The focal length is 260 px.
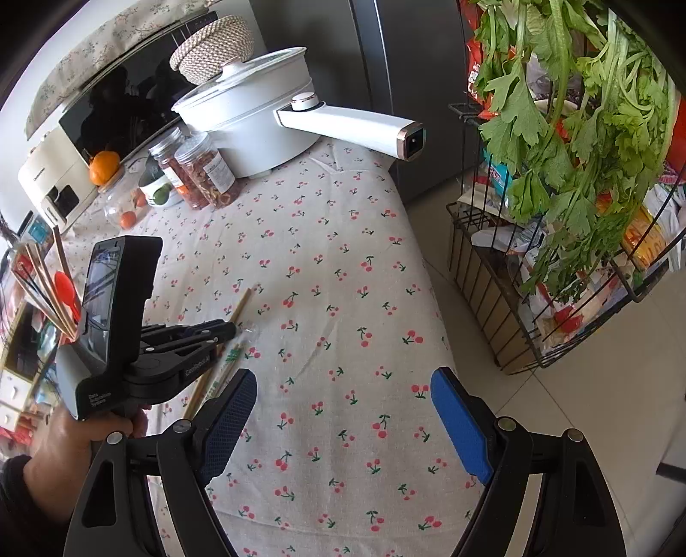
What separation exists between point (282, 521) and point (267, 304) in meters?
0.210

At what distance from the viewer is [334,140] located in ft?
1.292

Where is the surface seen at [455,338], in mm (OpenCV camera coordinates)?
(231, 77, 515)

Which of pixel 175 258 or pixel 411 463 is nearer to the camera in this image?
pixel 411 463

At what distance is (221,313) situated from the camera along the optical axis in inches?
10.74

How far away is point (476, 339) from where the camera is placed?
0.503 m

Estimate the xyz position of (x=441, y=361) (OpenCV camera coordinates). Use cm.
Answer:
(7.9, 5.0, 20.5)

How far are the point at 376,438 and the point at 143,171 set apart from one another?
2.199 ft

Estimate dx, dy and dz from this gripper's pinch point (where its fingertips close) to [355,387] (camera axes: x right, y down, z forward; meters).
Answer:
(0.007, 0.032, 0.076)

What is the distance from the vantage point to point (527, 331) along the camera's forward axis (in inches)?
11.43

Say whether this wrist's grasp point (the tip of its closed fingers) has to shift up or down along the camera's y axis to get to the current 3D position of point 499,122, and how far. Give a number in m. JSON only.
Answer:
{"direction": "up", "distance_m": 0.121}

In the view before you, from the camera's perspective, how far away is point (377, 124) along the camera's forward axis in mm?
213

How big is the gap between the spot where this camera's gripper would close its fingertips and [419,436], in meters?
0.096

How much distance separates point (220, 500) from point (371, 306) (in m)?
0.235

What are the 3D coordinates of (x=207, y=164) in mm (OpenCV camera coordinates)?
(-194, -193, 299)

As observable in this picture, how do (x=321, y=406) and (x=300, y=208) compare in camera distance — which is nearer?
(x=321, y=406)

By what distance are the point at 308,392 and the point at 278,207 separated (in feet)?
0.809

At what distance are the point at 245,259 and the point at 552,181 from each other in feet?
1.021

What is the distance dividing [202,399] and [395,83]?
586 millimetres

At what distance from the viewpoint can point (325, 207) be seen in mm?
317

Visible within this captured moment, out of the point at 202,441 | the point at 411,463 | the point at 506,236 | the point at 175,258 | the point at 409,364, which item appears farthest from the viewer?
the point at 175,258

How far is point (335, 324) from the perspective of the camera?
0.239 meters

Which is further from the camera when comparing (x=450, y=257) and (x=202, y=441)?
(x=450, y=257)

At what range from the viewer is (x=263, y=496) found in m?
0.169

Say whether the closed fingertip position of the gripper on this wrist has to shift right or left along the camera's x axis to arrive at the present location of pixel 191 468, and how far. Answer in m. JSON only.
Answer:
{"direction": "left", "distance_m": 0.044}

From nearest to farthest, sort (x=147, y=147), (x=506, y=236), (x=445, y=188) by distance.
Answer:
(x=506, y=236)
(x=147, y=147)
(x=445, y=188)

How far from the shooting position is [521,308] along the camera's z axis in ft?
0.998
